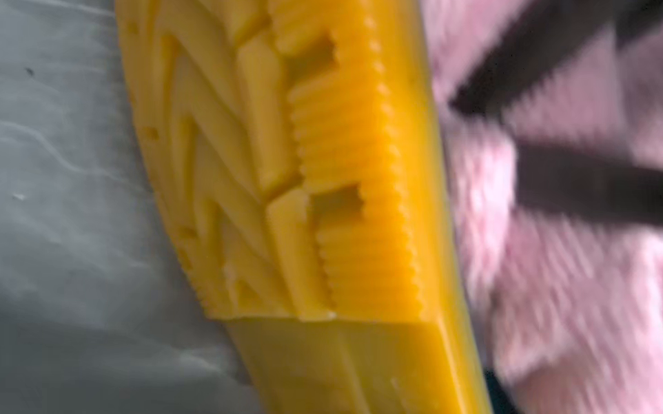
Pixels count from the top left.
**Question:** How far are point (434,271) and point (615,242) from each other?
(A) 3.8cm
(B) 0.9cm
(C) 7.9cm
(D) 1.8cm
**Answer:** A

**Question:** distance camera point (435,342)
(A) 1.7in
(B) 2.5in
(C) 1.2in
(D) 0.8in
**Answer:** B

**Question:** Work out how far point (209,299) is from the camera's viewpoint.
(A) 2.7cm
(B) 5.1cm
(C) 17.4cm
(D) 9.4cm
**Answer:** D

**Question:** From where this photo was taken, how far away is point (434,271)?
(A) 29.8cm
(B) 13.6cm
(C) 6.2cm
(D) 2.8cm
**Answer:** C

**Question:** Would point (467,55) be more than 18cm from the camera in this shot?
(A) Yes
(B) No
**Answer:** B

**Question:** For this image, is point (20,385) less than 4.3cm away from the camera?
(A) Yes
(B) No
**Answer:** B

